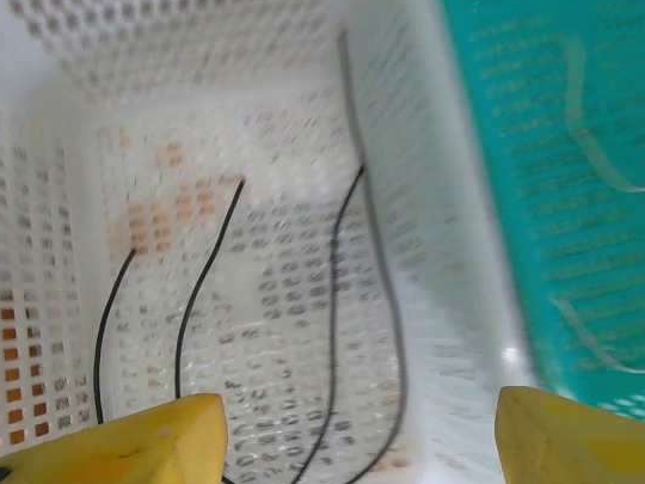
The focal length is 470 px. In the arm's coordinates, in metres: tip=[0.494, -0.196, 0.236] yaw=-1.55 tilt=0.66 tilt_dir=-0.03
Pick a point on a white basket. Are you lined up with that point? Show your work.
White basket: pixel (38, 195)
Where the gripper would land if lowered vertically: (349, 364)
Offset right in the picture ≈ -0.186 m
Offset up in the picture ≈ 0.103 m
Picture right, in the arm's axes = (cos(yaw), sin(yaw)) = (cos(-1.55), sin(-1.55)) = (0.021, -1.000)
Picture up, in the arm's axes = (-sin(yaw), cos(yaw)) = (1.000, 0.021)
Move = offset right * picture right + offset up * picture up = -0.186 * (0.021, -1.000) + 0.103 * (1.000, 0.021) = (0.099, 0.188) m
Goal = tip + move = (0.494, -0.196) + (0.099, 0.188) = (0.593, -0.008) m
Length of the move = sqrt(0.099^2 + 0.188^2) = 0.212 m
Lined up (within 0.02 m)? 0.212 >= 0.02, so no
